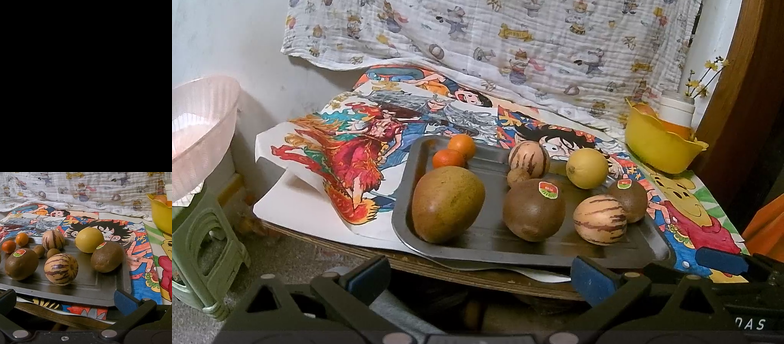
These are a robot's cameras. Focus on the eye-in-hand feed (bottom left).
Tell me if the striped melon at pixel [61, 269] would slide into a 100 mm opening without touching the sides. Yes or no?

yes

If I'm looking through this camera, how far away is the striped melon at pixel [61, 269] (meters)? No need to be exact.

0.21 m

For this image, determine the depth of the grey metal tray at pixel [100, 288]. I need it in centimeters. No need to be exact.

23 cm

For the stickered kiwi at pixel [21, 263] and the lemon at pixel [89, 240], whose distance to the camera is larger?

the lemon

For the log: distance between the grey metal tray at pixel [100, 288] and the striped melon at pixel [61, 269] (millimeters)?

72 mm

